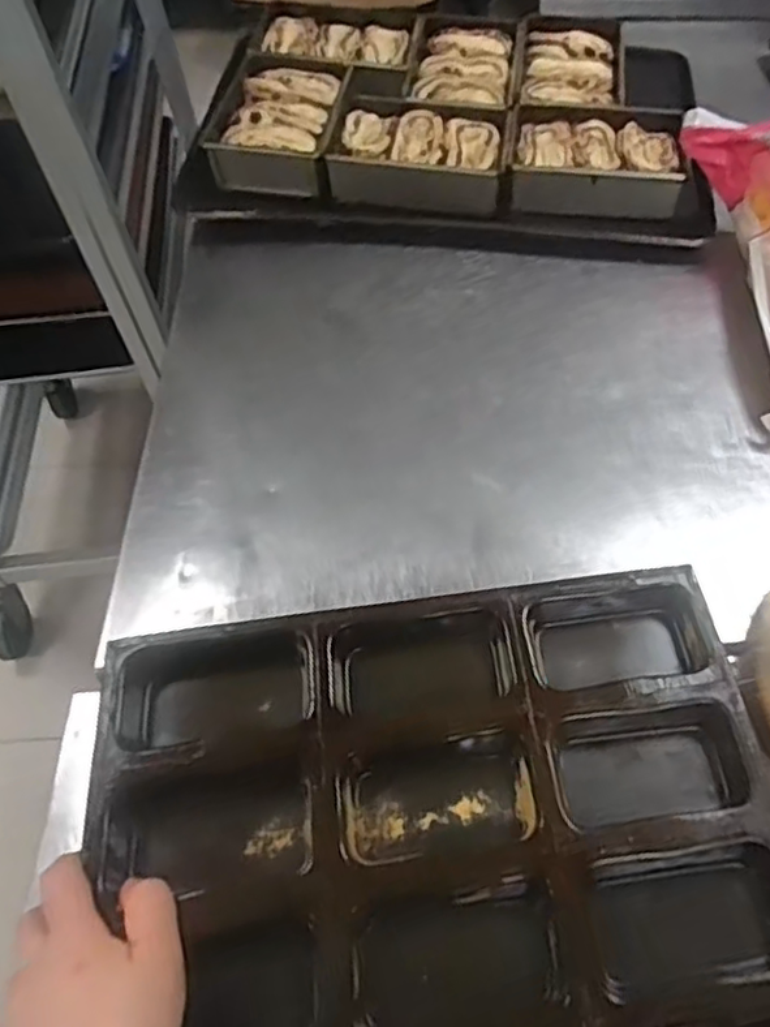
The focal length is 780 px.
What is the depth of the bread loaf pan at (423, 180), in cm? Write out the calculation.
Edge pixels: (324, 154), (502, 174)
Physical size ≈ 20.3 cm
Apparent size = √((502 - 324)² + (174 - 154)²) = 179 px
Distance from the camera = focal length × physical size / apparent size = 780 × 20.3 / 179 = 88.5 cm
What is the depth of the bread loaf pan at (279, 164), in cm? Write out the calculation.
Edge pixels: (259, 57), (260, 195)
Physical size ≈ 15.8 cm
Apparent size = √((260 - 259)² + (195 - 57)²) = 138 px
Distance from the camera = focal length × physical size / apparent size = 780 × 15.8 / 138 = 89.3 cm
